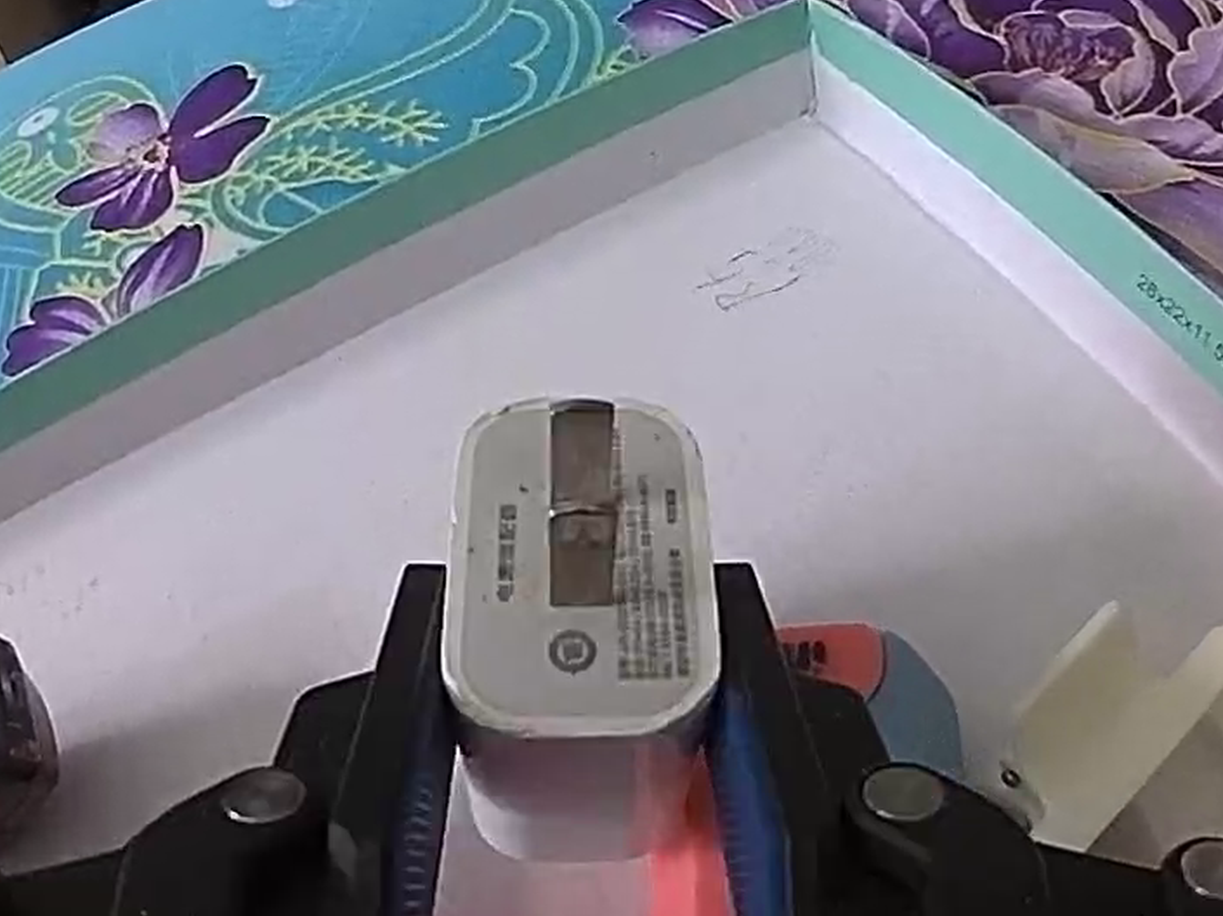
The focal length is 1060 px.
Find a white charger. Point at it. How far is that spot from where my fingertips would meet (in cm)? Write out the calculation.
Where the fingertips would meet: pixel (574, 617), depth ≈ 12.9 cm
White charger: pixel (585, 637), depth ≈ 10.0 cm
Forward = object depth - fingertip depth = 10.0 - 12.9 = -2.9 cm
Right of the fingertips ≈ 0.1 cm
Down from the fingertips ≈ -0.6 cm
Distance = sqrt(forward^2 + right^2 + down^2) = sqrt((-2.9)^2 + 0.1^2 + (-0.6)^2) = 3.0 cm
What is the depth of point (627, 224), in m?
0.231
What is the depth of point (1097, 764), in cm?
11.4
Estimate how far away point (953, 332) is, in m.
0.195
